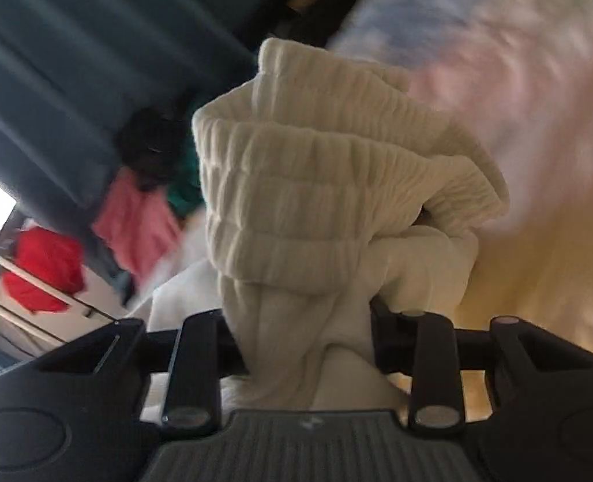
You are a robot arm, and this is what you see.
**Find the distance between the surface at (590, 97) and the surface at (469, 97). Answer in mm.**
Somewhere around 105mm.

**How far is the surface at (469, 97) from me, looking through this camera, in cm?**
30.5cm or so.

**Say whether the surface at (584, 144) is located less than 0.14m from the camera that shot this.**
Nope.

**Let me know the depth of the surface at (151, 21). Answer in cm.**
About 111.6cm.

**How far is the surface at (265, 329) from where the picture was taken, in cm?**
9.8cm, roughly.

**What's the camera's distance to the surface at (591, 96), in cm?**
The surface at (591, 96) sits about 21.8cm away.

